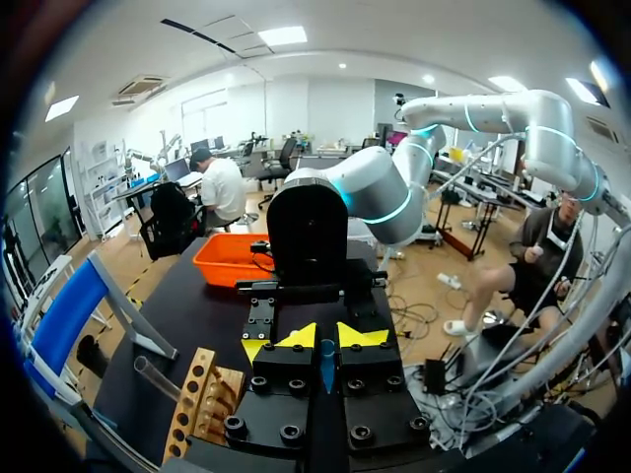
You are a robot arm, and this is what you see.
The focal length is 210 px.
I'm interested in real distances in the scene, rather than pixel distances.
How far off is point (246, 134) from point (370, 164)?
About 5.39 m.
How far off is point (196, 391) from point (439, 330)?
About 1.46 m.
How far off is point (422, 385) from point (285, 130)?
About 5.24 m.
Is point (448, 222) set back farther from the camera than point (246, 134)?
No.
